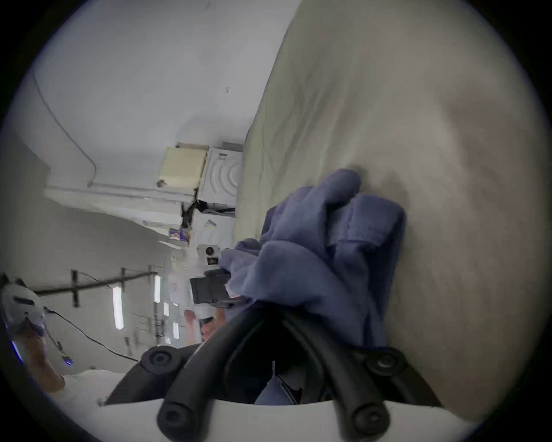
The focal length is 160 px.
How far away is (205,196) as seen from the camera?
124.7cm

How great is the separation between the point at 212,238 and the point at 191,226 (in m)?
0.192

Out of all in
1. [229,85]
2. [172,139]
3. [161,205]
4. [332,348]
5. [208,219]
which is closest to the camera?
[332,348]

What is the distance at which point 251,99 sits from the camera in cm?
98.8

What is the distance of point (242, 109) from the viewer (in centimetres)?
109.1

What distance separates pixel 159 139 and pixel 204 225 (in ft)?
4.009

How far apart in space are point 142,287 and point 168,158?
278.6cm

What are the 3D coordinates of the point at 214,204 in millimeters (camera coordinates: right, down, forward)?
(-511, -143, 1298)

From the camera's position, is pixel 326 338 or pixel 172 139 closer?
pixel 326 338

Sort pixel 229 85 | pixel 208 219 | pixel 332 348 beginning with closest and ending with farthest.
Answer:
1. pixel 332 348
2. pixel 229 85
3. pixel 208 219

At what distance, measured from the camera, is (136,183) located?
170.8 cm

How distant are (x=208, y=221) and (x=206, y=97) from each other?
0.987 m

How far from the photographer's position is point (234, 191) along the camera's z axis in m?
1.341

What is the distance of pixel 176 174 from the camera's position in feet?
4.352

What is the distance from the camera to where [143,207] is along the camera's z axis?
5.531ft

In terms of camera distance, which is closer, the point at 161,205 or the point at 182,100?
the point at 182,100

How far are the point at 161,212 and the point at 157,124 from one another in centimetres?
109.5

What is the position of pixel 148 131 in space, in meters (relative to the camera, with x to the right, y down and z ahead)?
(-1.372, -0.959, 1.227)

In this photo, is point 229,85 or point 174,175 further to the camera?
point 174,175

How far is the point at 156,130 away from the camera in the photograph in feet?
4.066

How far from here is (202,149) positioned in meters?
1.441

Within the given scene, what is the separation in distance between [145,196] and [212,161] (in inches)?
49.30

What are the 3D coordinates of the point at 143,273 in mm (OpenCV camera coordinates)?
(-2695, 1058, 2498)
